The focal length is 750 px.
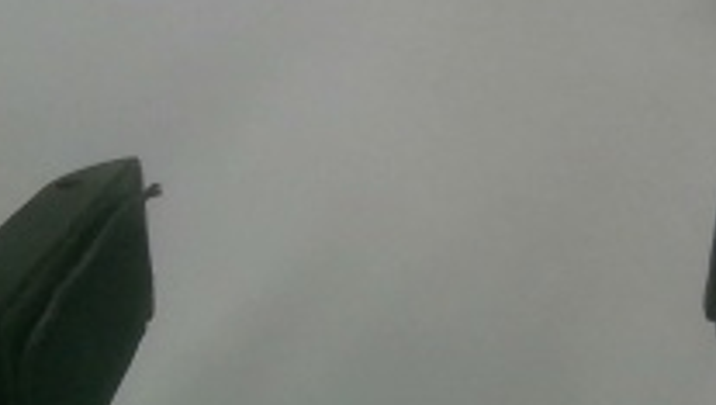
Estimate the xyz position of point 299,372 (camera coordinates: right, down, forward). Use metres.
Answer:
(-0.015, 0.044, 0.197)

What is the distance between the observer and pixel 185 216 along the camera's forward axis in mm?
200

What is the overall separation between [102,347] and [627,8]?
243mm

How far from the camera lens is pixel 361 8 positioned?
0.771ft

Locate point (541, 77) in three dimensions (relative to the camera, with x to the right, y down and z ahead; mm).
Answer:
(61, -42, 249)

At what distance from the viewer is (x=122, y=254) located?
0.286ft

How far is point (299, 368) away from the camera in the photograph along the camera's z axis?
0.649 ft

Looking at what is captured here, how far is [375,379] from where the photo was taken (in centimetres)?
20.3

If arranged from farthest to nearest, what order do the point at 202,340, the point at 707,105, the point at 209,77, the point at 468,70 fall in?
the point at 707,105, the point at 468,70, the point at 209,77, the point at 202,340

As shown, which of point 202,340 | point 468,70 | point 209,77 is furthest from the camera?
point 468,70

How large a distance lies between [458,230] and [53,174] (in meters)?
0.11

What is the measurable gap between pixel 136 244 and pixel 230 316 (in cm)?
10.8

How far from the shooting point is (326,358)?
0.658 feet

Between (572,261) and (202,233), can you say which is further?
(572,261)

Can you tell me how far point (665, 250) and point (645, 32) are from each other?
8.1cm

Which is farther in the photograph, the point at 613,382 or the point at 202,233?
the point at 613,382

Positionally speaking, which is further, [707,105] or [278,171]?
[707,105]

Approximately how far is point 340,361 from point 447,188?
0.06m

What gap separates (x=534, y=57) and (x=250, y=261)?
119mm

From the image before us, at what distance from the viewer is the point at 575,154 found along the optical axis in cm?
24.4

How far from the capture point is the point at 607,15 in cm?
26.6

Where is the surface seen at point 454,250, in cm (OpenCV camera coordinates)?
(2.8, 1.4, 22.1)

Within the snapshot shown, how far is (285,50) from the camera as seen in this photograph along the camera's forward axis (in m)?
0.22
